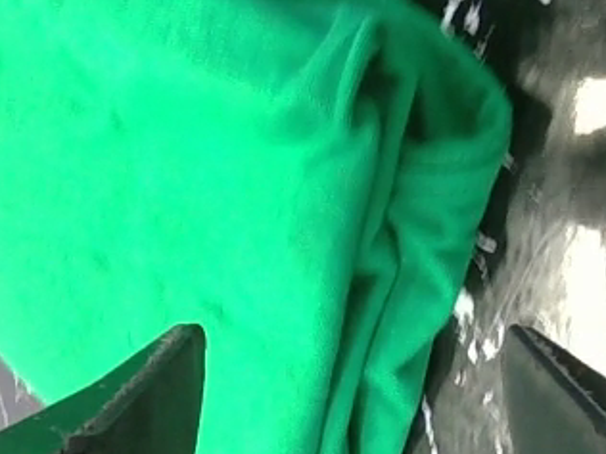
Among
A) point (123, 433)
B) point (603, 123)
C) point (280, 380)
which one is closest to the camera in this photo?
point (123, 433)

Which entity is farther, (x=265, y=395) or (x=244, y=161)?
(x=265, y=395)

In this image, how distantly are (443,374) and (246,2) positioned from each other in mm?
106

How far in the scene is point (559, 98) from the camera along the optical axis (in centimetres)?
15.3

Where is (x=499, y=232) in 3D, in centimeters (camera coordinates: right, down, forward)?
(4.6, 0.1, 17.3)

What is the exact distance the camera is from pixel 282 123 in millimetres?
158

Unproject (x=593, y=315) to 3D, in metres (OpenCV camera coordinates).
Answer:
(0.065, 0.020, 0.162)

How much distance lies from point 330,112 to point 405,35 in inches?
0.92

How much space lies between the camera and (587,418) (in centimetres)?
9.3

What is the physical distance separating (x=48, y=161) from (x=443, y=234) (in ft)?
0.458

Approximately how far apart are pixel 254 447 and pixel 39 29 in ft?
0.418

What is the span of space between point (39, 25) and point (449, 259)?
0.124 metres

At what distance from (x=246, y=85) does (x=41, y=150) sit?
11.3cm

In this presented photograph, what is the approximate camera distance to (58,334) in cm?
28.6

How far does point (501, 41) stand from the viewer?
0.158 metres

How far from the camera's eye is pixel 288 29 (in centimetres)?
15.7

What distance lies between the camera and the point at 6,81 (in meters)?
0.241

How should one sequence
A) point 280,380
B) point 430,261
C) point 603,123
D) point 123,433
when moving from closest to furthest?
point 123,433 → point 603,123 → point 430,261 → point 280,380

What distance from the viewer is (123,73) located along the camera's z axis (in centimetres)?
19.0

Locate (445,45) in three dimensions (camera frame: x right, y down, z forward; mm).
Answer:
(30, -38, 157)

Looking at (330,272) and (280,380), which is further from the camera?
(280,380)

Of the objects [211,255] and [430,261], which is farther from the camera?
[211,255]

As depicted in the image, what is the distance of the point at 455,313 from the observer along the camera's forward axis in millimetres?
189
